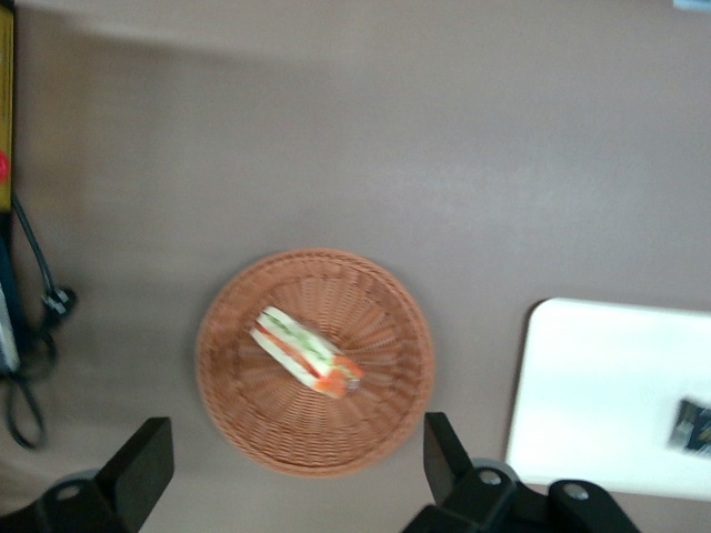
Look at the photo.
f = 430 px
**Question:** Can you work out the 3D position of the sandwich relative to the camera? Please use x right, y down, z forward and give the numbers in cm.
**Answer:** [-5.8, 9.1, 48.4]

